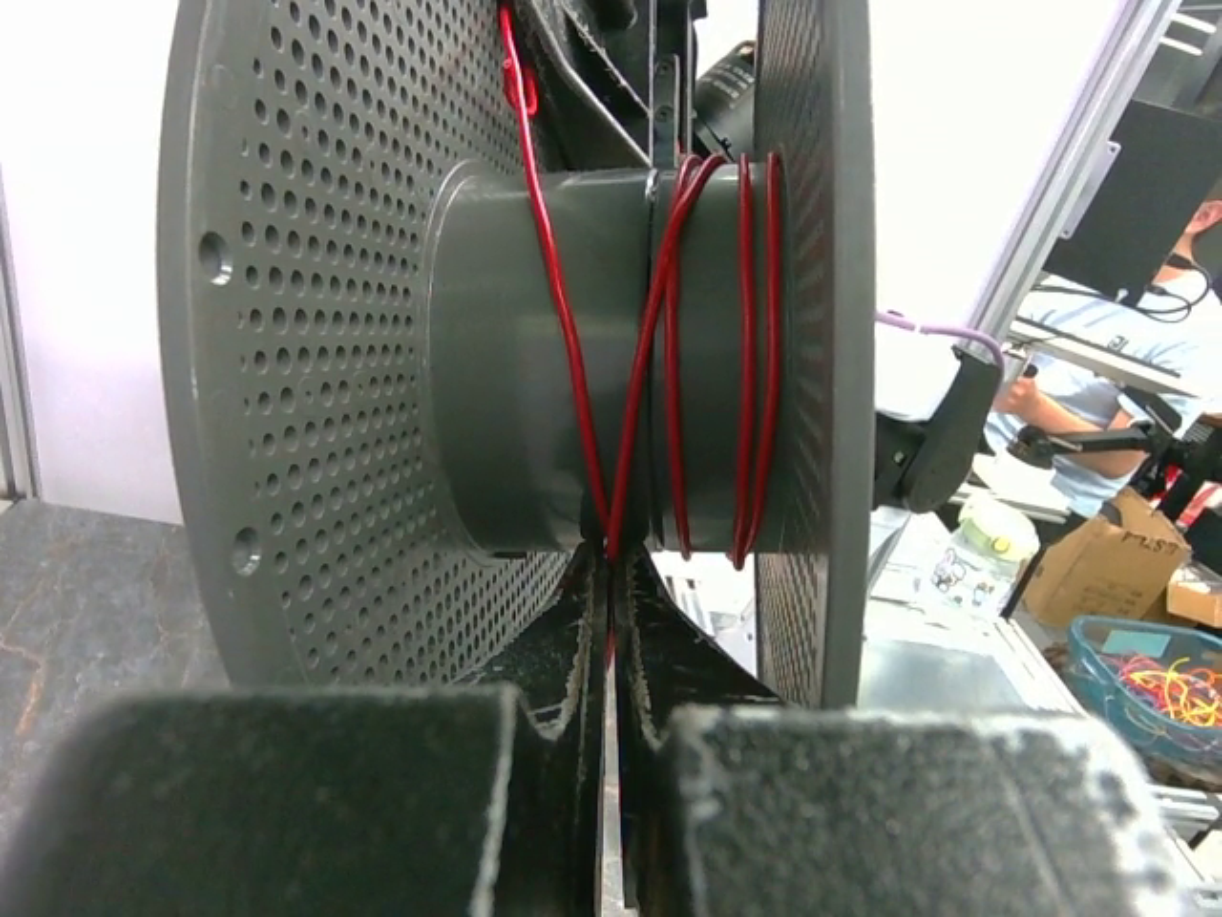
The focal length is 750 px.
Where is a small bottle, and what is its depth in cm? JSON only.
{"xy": [995, 539], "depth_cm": 99.6}
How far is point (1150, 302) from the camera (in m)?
1.080
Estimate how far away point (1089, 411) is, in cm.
151.6
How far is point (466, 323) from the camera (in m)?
0.156
